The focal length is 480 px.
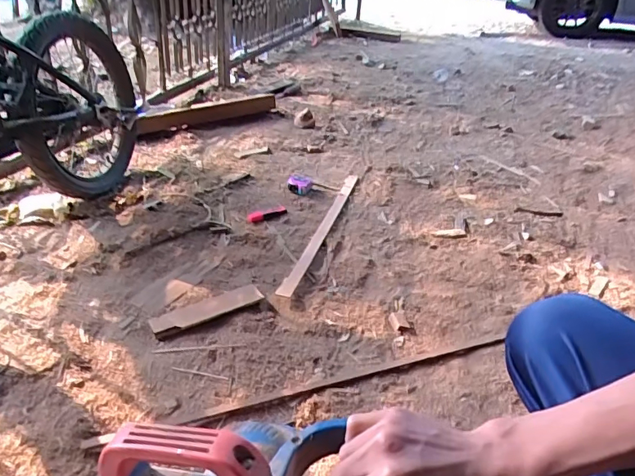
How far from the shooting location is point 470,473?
341mm

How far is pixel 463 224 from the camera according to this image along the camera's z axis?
4.099 feet

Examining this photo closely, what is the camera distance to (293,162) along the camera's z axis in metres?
1.500

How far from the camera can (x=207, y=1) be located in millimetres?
1865

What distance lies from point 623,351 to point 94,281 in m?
0.872

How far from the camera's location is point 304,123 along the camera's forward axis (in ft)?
5.808

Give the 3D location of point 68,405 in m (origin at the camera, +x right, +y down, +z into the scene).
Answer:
(-0.354, 0.238, 0.681)

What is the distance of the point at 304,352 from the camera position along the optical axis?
81.7 centimetres

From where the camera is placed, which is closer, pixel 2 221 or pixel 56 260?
pixel 56 260

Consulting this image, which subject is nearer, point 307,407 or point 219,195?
point 307,407

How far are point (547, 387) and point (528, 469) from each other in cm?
9.7

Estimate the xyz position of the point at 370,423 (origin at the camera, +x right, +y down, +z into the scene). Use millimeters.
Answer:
(43, 150, 386)

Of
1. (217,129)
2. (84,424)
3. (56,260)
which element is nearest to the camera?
(84,424)

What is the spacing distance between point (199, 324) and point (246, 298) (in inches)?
3.82

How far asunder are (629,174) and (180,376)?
5.189 ft

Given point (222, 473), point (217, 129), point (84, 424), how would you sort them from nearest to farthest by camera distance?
point (222, 473), point (84, 424), point (217, 129)

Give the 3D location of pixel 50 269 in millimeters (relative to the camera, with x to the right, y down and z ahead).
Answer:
(-536, 63, 960)

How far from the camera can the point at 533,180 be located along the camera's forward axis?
1.555 metres

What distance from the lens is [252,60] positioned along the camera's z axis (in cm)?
248.0

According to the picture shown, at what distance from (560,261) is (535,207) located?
0.281 m

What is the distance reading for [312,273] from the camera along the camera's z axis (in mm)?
994

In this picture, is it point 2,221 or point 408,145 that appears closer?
point 2,221

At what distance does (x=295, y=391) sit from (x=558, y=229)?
909mm
